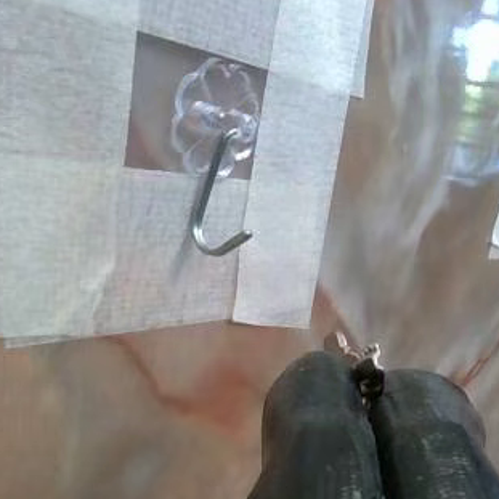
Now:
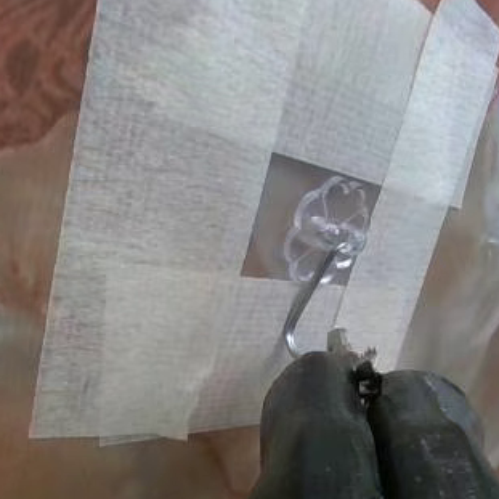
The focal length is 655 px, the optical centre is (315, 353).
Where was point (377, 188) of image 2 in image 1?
[263, 72]
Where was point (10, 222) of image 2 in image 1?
out of view
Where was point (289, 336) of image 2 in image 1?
[196, 231]
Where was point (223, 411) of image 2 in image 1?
[136, 311]
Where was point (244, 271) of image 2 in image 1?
[130, 161]
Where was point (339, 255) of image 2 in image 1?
[233, 143]
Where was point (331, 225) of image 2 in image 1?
[215, 108]
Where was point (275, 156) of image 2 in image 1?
[141, 35]
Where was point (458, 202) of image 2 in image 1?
[359, 91]
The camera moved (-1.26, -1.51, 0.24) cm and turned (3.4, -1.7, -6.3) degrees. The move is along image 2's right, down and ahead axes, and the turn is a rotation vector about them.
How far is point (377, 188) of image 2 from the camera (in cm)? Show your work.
Same point in image 1: (263, 72)
Lens distortion: small
With the camera's turn undone = (263, 72) rotated by (-3.4, 1.7, 6.3) degrees = (312, 114)
Shift in y = 114 − 188 = -74 px
Pixels from centre = 114 − 353 = -239 px
Depth = (focal length × move down − pixels from centre × move ahead) / shift = (655 × (-1.51) − (-239) × 0.24) / (-74) = (-989.05 − (-57.36)) / (-74) = -931.69 / (-74) = 12.6 cm
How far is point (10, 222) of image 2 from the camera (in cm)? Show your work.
Same point in image 1: out of view, so can't triangulate
Estimated depth ≈ 8.2 cm
